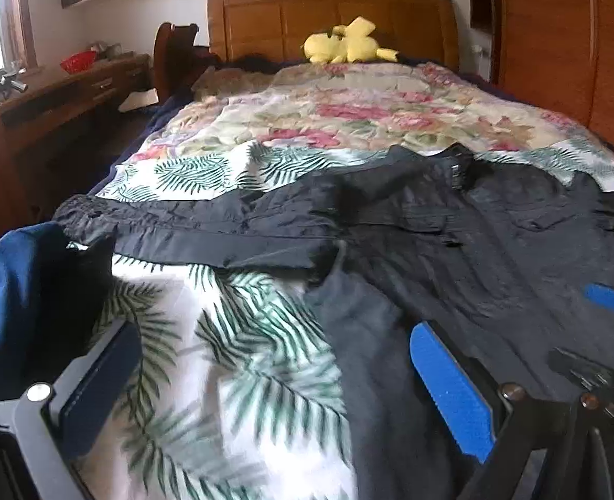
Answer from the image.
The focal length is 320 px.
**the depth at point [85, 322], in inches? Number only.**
9.6

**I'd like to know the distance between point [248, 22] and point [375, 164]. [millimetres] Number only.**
1493

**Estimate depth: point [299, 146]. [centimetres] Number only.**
64.3

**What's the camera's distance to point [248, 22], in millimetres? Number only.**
1425

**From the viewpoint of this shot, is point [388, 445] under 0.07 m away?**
Nope.

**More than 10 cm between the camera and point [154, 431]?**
Yep.

